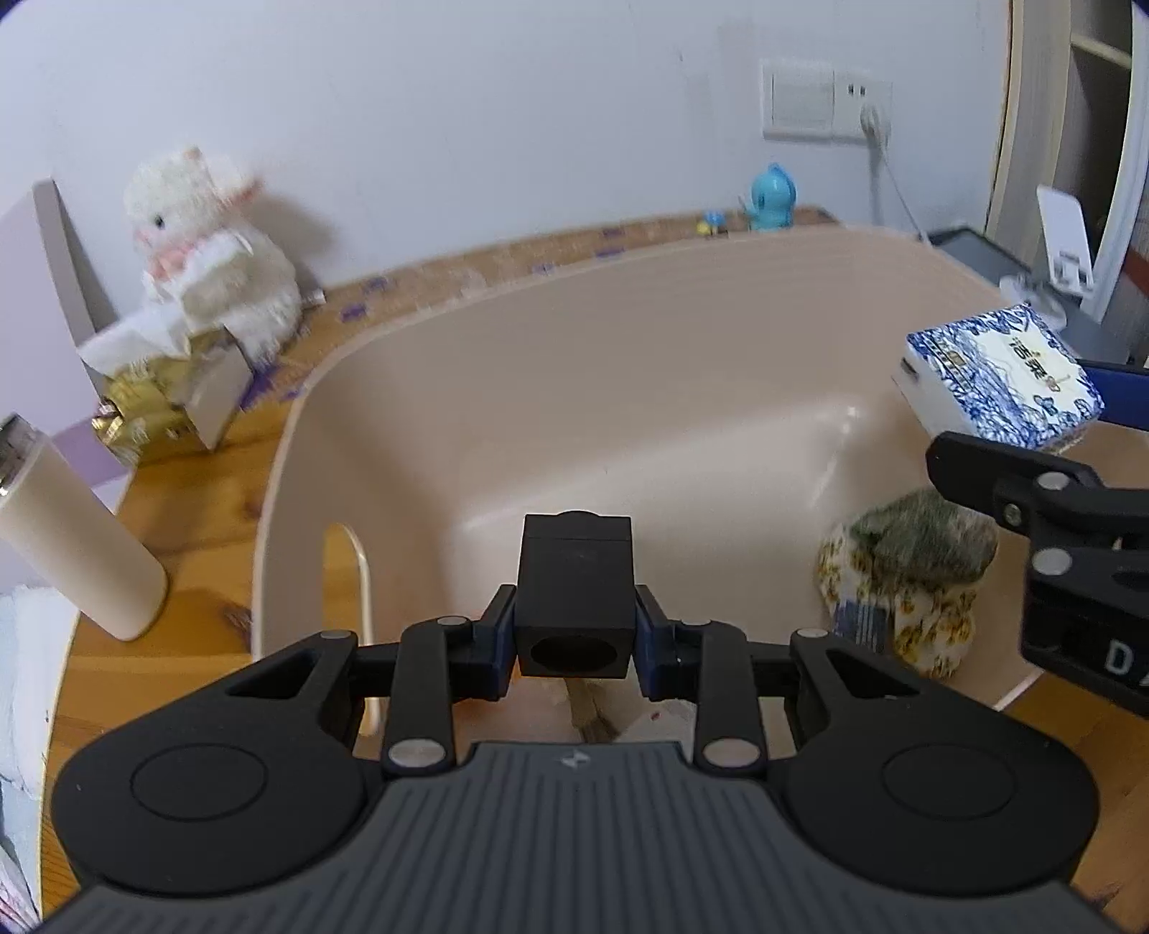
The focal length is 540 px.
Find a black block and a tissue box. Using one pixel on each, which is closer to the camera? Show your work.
Black block: at (576, 559), depth: about 14.2 cm
Tissue box: at (995, 374), depth: about 11.1 cm
Depths: 11.1 < 14.2
Closer: tissue box
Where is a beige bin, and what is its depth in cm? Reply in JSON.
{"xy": [712, 394], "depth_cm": 26.9}
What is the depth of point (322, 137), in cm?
40.0
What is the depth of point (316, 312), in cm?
48.1
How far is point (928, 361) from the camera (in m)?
0.119
